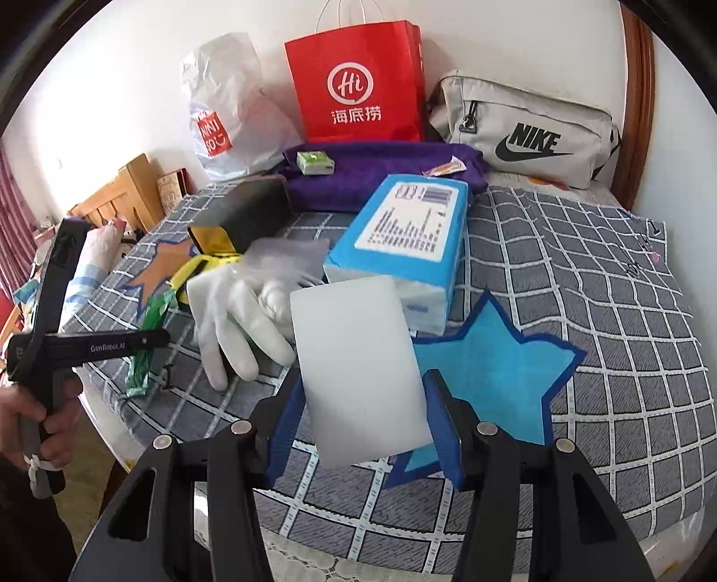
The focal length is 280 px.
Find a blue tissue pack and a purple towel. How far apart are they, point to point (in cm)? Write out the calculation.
Blue tissue pack: pixel (403, 241), depth: about 19.5 cm
Purple towel: pixel (368, 178), depth: about 39.5 cm
Difference in the image plane: about 15.1 cm
Depth difference = 39.5 - 19.5 = 20.0 cm
Total distance = sqrt(difference in the image plane^2 + depth difference^2) = sqrt(15.1^2 + 20.0^2) = 25.1 cm
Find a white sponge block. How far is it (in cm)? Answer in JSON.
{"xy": [350, 331], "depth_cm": 11.5}
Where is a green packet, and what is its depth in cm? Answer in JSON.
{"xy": [146, 358], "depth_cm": 19.7}
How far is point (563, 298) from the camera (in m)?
0.195
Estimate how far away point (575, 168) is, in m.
0.332
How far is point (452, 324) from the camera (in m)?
0.209
